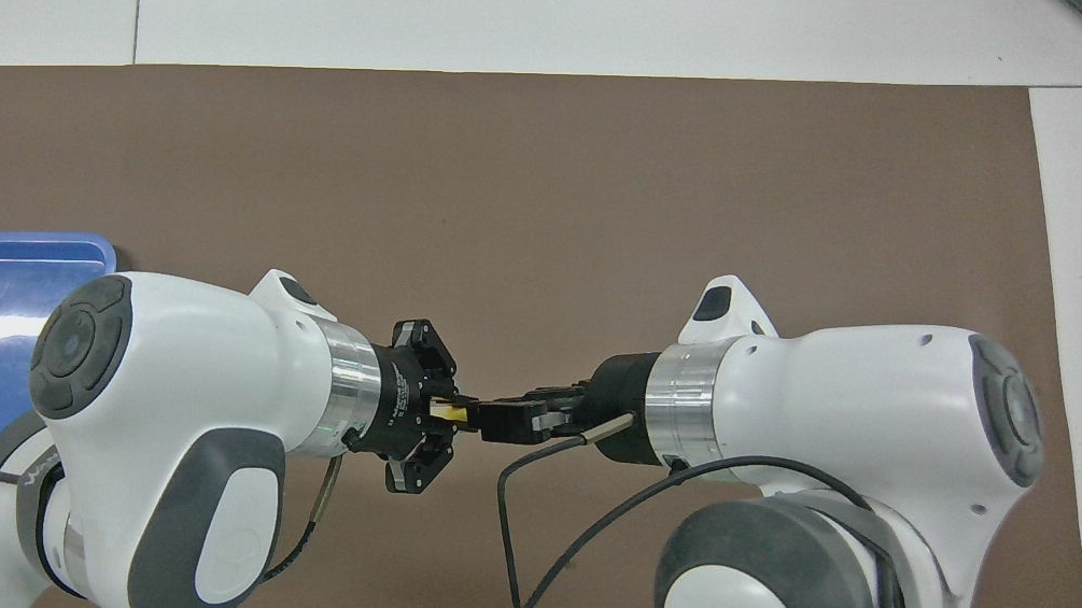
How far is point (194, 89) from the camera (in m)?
0.925
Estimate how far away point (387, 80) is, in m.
0.929
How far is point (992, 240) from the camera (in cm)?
90.7
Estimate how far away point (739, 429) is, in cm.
40.4
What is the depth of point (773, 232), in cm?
90.7
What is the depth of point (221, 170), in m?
0.916
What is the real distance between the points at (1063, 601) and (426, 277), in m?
0.831
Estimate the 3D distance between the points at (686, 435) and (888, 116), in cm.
74.3
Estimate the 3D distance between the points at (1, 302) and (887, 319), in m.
1.069
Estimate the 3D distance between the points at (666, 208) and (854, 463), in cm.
61.1
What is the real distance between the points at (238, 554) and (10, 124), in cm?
80.6
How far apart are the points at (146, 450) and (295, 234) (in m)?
0.590
